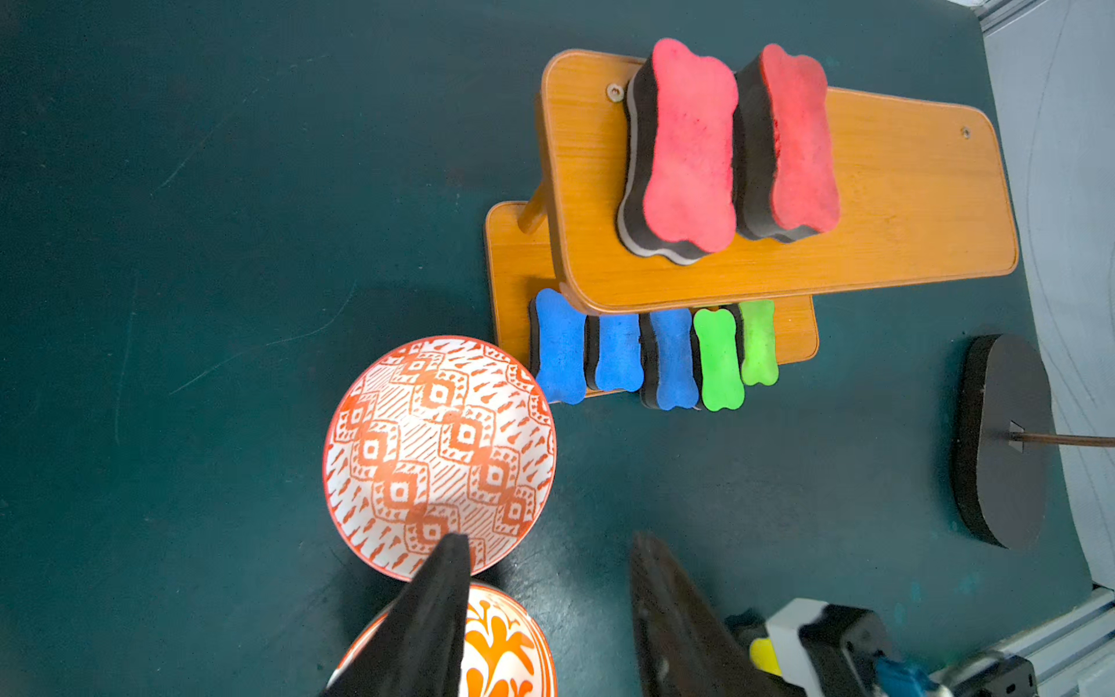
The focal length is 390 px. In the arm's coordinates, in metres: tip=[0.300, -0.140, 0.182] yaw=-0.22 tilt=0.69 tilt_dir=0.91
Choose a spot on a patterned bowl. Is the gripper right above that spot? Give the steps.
Patterned bowl: pixel (439, 441)
Going straight down, the gripper lands at: (469, 461)
Gap right in the picture ≈ -0.018 m
Gap up in the picture ≈ 0.011 m
Picture right, in the arm's axes = (cos(yaw), sin(yaw)) = (cos(-0.22), sin(-0.22)) = (0.976, -0.218)
Picture up, in the arm's axes = (-sin(yaw), cos(yaw)) = (0.218, 0.976)
Move = gap right * picture right + gap up * picture up = -0.018 * (0.976, -0.218) + 0.011 * (0.218, 0.976) = (-0.015, 0.015) m
New position = tip + move = (0.300, -0.140) + (-0.015, 0.015) = (0.285, -0.125) m
Distance to move = sqrt((-0.015)^2 + 0.015^2) = 0.021 m
Lined up (within 0.02 m)? 0.021 >= 0.02, so no
